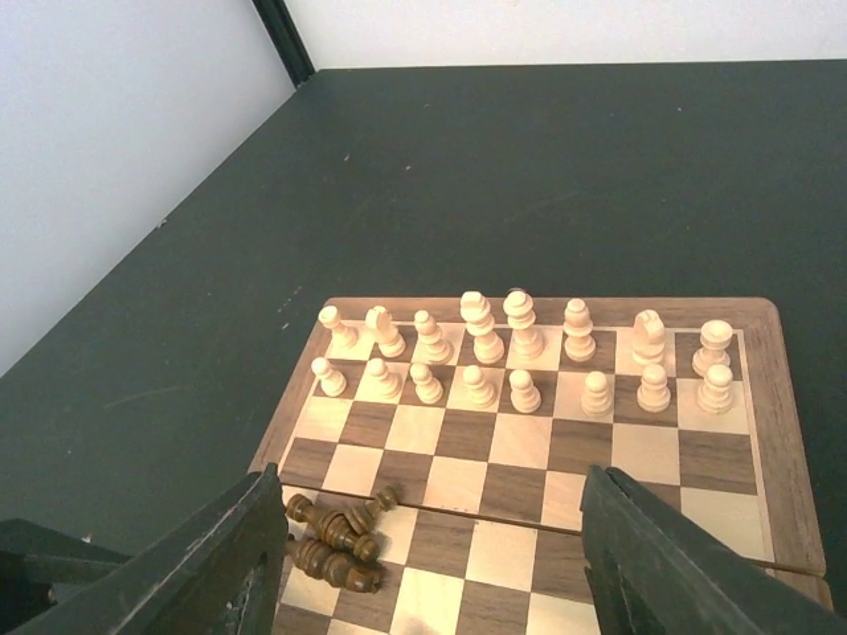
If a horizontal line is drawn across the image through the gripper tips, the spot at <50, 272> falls above it.
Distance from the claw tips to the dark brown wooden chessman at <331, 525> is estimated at 18.6 centimetres.
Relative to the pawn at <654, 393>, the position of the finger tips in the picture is lower.
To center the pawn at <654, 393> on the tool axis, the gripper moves 11.3 centimetres right and 7.4 centimetres down.
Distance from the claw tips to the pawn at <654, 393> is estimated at 19.9 centimetres.
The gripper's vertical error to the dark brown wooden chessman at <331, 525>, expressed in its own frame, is 13.6 centimetres down.
